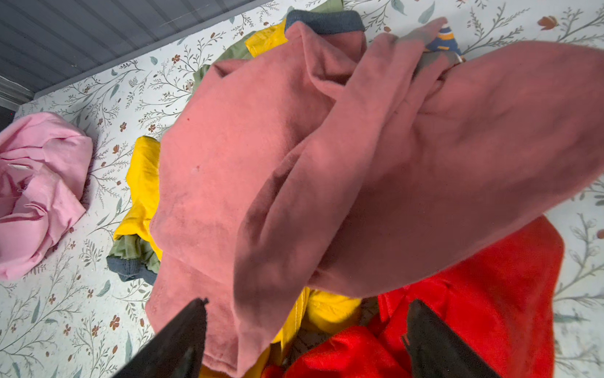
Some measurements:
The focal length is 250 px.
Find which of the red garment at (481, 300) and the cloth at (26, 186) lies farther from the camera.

The cloth

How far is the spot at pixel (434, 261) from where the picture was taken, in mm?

Approximately 116 millimetres

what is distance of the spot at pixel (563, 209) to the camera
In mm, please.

Approximately 198 millimetres

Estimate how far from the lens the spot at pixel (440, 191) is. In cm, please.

Approximately 13.3 centimetres

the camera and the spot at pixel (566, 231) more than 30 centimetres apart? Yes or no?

No

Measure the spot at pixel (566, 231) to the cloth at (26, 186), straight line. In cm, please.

Approximately 70.6 centimetres

